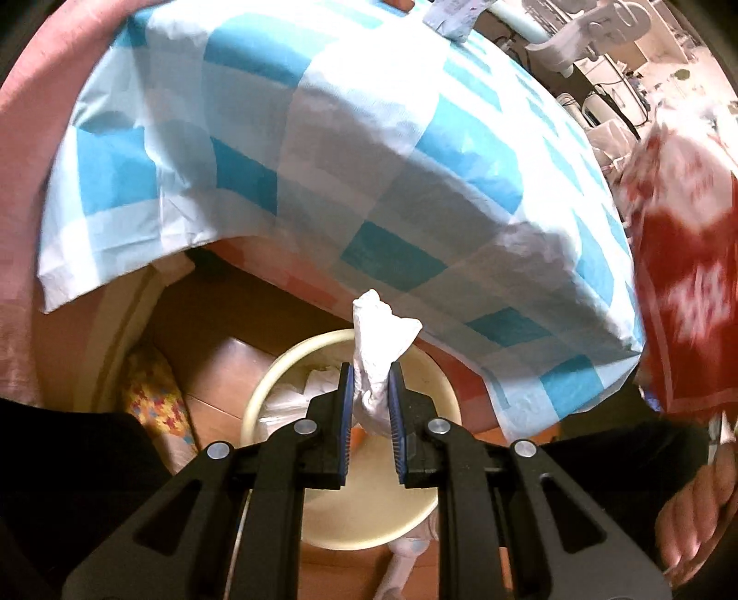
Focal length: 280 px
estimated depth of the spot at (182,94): 10.6cm
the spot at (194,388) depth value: 36.5cm
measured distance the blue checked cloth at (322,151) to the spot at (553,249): 14.7cm
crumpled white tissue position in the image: (375,341)
